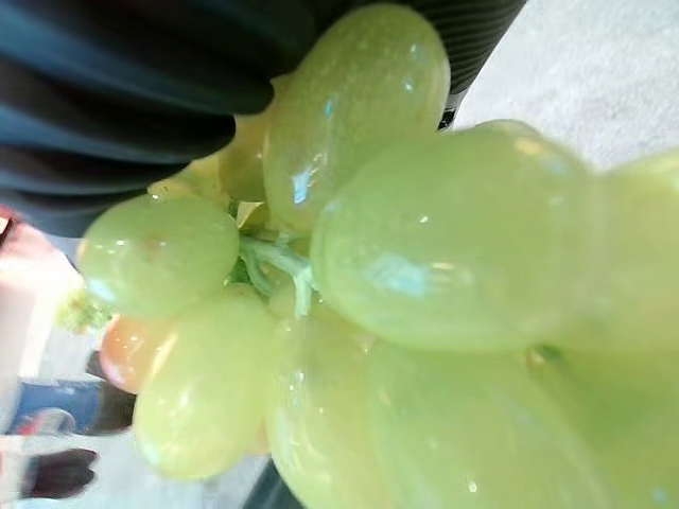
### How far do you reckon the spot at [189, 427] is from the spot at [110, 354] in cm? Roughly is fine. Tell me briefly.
Taking depth into account, the spot at [189, 427] and the spot at [110, 354] are 3 centimeters apart.

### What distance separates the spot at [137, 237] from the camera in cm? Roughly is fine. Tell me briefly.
The spot at [137, 237] appears at a camera distance of 7 centimeters.

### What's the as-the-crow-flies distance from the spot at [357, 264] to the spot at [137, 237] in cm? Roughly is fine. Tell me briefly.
The distance from the spot at [357, 264] to the spot at [137, 237] is 4 centimeters.

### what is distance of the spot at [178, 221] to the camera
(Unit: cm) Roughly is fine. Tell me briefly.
Relative to the camera, the spot at [178, 221] sits at a depth of 7 centimeters.

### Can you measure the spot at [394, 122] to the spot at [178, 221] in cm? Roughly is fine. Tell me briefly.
The estimated distance from the spot at [178, 221] to the spot at [394, 122] is 5 centimeters.

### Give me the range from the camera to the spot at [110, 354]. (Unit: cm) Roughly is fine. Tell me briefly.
In this image, the depth of the spot at [110, 354] is roughly 8 centimeters.

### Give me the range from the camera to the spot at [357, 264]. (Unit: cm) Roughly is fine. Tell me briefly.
The range from the camera to the spot at [357, 264] is 6 centimeters.

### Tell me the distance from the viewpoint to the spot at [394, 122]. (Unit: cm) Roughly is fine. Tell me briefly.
The camera is separated from the spot at [394, 122] by 6 centimeters.

